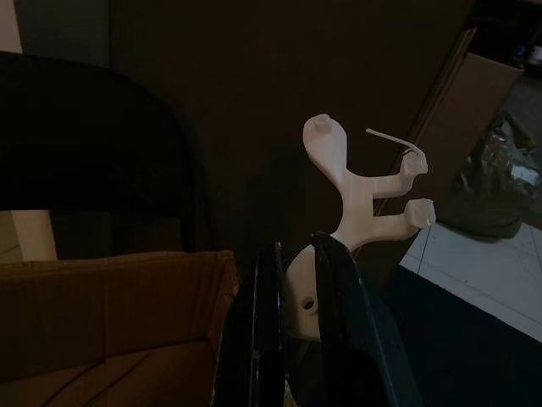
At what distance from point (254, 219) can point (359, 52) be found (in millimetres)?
264

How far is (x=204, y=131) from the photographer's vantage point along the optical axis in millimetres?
480

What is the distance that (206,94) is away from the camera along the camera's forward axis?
1.486 ft

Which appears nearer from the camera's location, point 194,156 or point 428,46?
point 428,46

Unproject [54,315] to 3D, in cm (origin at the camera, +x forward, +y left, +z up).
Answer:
(35.3, 22.5, -12.0)

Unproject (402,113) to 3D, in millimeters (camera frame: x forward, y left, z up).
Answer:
(343, -131, 87)

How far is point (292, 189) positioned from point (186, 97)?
0.633ft

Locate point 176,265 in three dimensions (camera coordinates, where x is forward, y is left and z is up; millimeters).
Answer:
(384, 107, -74)

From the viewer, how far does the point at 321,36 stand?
35.1 centimetres

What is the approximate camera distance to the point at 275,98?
40.7 centimetres

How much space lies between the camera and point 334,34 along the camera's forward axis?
344 mm

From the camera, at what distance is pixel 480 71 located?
0.979 feet

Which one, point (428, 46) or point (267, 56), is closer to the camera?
point (428, 46)

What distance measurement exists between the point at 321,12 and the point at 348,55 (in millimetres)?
50

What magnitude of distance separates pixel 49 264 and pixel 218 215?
0.25m

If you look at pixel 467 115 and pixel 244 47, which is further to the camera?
pixel 244 47

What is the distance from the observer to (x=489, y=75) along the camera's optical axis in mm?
296

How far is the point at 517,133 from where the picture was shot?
1.46 meters

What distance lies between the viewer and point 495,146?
4.726 ft

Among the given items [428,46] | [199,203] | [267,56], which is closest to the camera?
[428,46]

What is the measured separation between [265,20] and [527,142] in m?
1.56

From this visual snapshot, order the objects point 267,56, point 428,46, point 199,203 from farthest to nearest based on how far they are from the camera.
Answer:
point 199,203, point 267,56, point 428,46

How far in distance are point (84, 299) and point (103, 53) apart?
1.188ft
